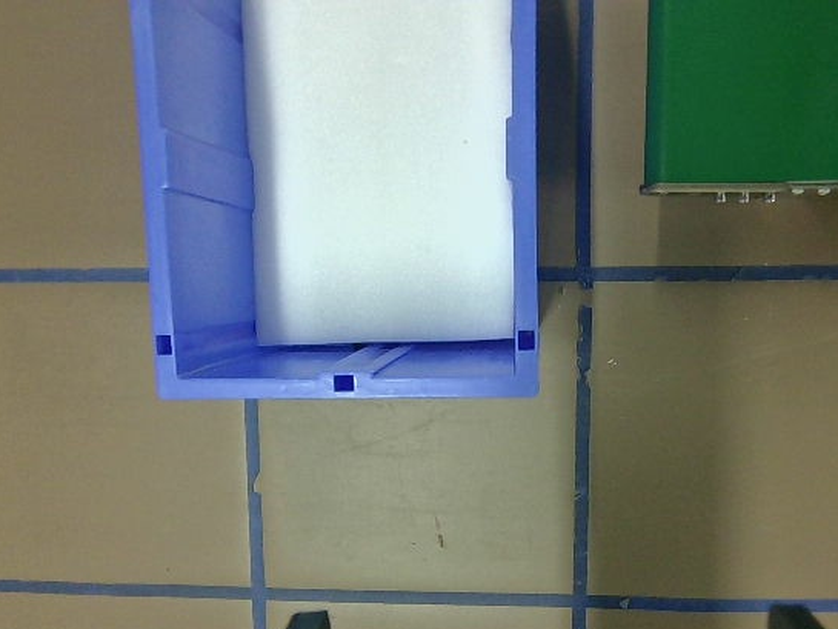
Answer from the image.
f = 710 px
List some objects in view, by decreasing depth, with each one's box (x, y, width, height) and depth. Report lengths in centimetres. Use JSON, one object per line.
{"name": "white foam sheet", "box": [243, 0, 271, 344], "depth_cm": 46.2}
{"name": "blue plastic bin", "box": [131, 0, 407, 398], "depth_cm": 39.9}

